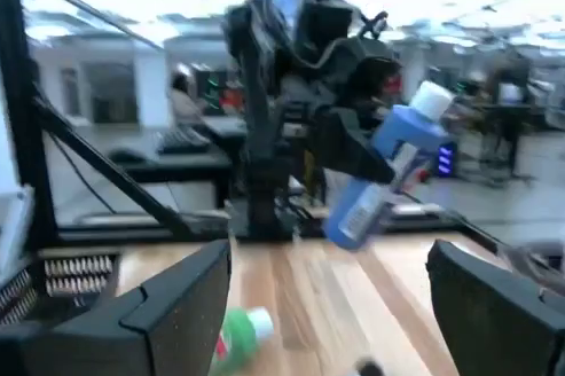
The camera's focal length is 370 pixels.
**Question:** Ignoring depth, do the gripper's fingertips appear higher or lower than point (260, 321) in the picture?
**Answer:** Higher.

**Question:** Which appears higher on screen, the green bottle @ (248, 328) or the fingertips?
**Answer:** The fingertips.

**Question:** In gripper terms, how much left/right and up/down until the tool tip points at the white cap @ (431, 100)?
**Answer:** Right: 3.8 in, up: 0.8 in.

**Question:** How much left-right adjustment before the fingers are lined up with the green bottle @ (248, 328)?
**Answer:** Left: 2.0 in.

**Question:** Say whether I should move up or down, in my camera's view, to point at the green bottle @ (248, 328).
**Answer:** Down.

